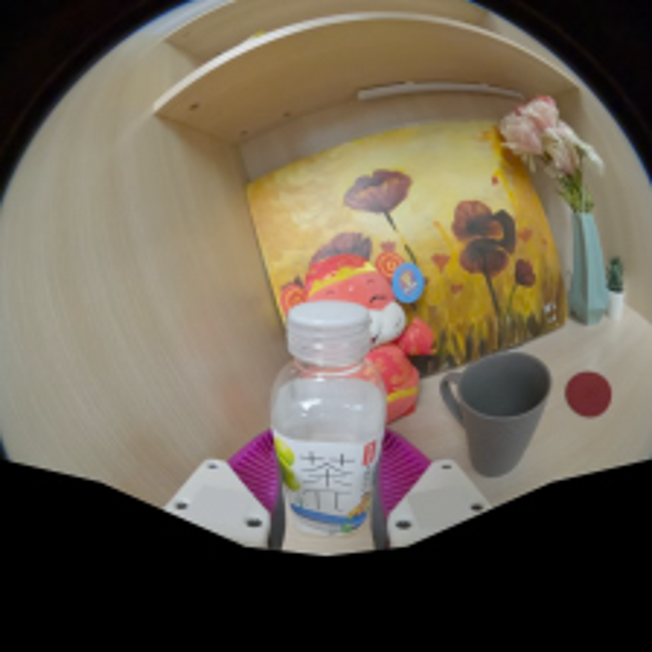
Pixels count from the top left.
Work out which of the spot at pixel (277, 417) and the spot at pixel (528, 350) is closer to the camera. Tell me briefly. The spot at pixel (277, 417) is the nearer one.
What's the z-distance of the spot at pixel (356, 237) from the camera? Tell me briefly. Depth: 36.3 centimetres.
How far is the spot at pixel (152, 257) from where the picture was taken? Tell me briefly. The depth is 18.2 centimetres.
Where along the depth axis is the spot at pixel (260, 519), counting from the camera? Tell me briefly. Its depth is about 6.3 centimetres.
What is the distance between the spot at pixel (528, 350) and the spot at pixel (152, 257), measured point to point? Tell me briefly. approx 51.6 centimetres
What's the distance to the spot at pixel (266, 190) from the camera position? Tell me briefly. About 38.3 centimetres.
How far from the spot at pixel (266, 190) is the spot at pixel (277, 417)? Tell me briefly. Best guess: 39.5 centimetres.
